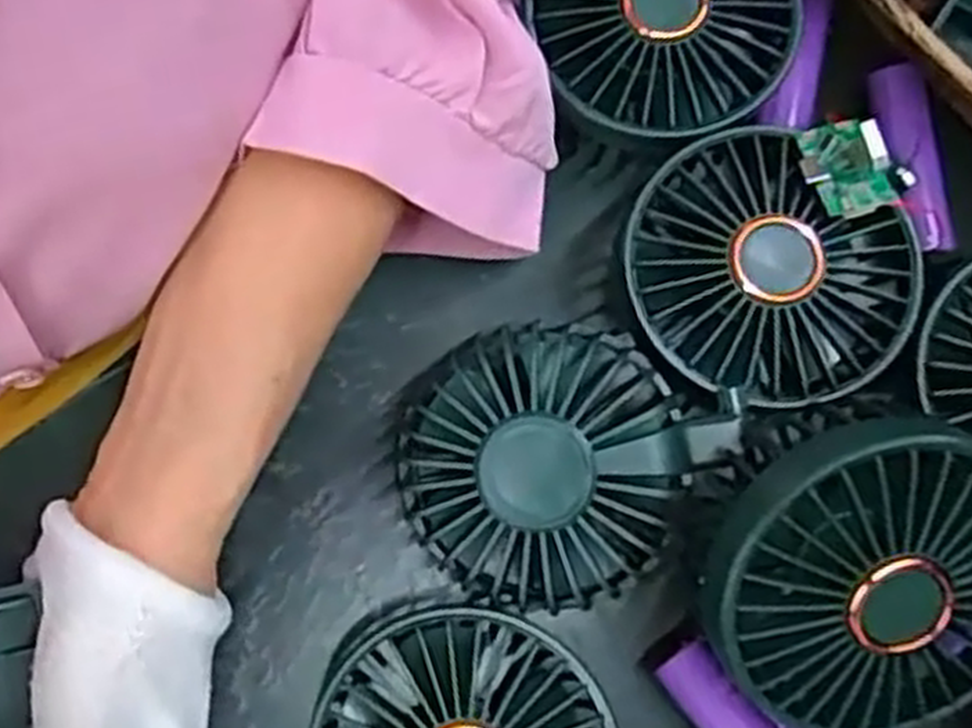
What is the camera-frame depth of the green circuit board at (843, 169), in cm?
30.8
